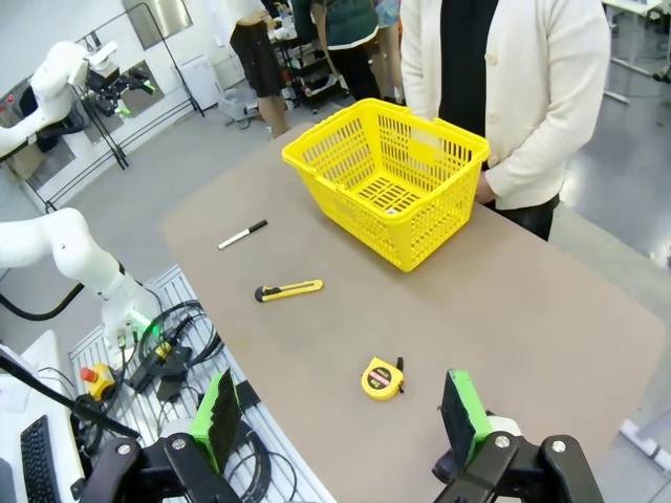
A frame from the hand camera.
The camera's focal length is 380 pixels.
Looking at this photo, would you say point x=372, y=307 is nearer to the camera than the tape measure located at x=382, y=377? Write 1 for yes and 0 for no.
0

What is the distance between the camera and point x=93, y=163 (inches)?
It's about 142.7 inches away.

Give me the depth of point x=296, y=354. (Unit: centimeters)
Looks like 66.9 centimeters.

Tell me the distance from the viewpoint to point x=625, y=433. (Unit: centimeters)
Depth: 106.5 centimeters.

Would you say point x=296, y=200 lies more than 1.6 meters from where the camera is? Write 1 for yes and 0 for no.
0

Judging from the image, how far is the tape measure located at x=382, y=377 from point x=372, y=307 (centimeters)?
Straight line: 15.2 centimeters.

